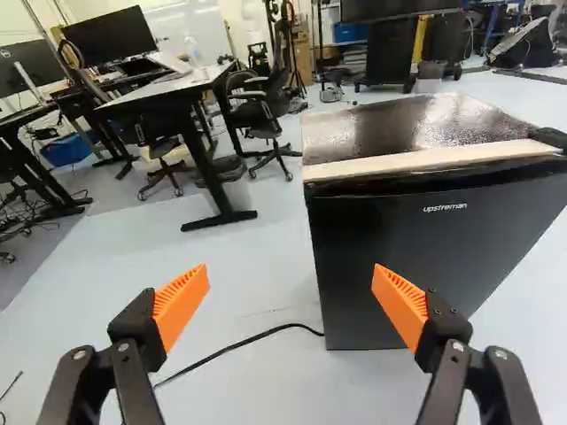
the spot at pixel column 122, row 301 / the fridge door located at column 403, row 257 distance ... 147.6 centimeters
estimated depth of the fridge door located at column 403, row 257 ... 45.2 centimeters
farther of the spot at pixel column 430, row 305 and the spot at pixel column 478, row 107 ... the spot at pixel column 478, row 107
